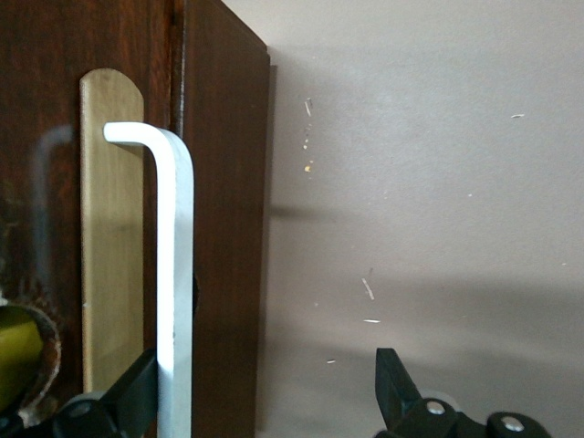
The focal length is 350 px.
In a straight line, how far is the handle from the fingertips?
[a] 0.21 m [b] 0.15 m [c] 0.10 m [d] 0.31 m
c

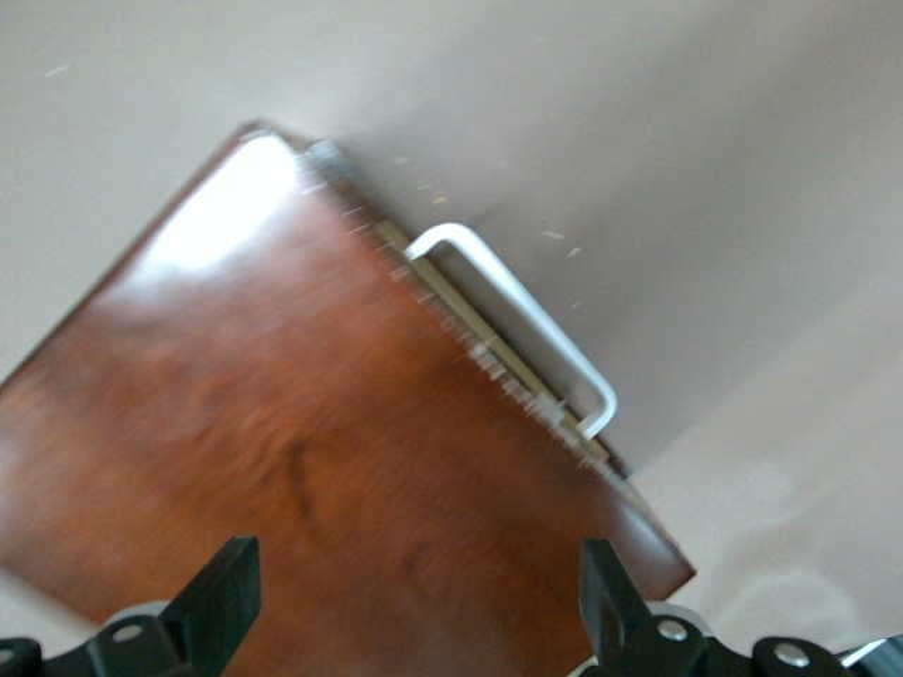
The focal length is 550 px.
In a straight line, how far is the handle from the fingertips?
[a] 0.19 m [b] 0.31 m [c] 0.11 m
a

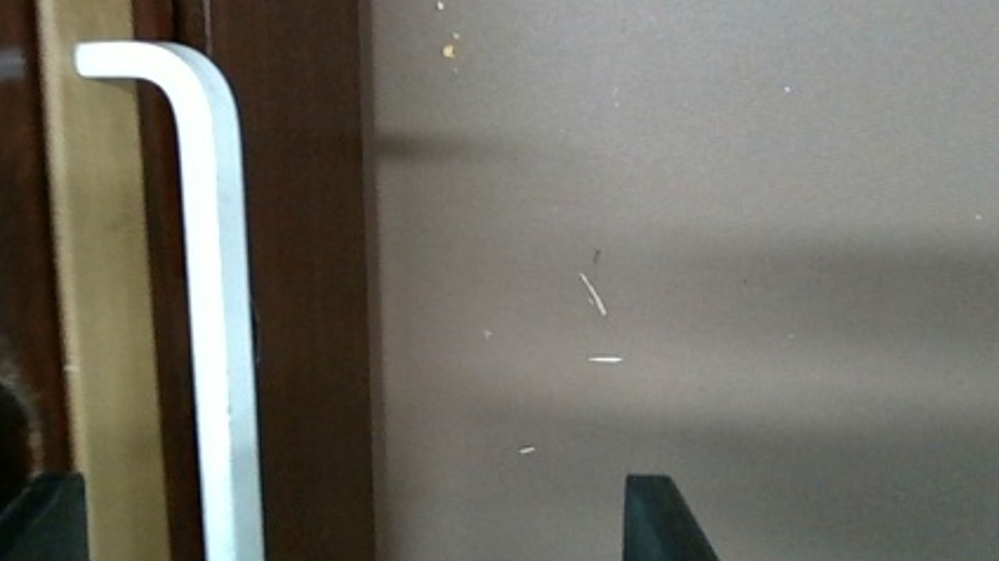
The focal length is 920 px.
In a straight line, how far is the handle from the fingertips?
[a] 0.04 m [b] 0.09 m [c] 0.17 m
b

